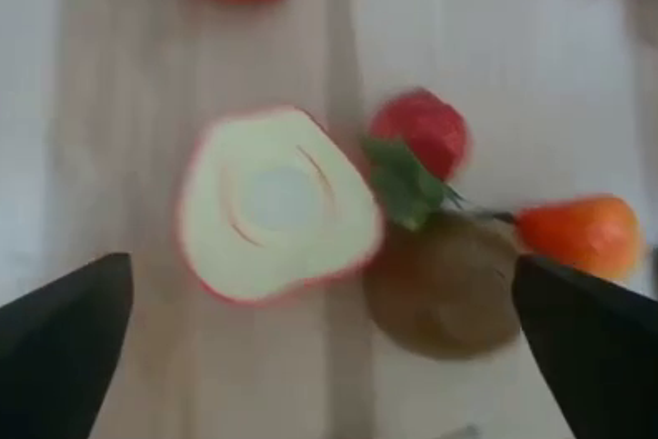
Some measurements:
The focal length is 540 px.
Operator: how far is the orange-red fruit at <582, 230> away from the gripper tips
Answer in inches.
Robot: about 3.9 in
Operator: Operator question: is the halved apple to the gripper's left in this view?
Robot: yep
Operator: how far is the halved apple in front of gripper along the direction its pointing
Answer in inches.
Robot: about 1.5 in
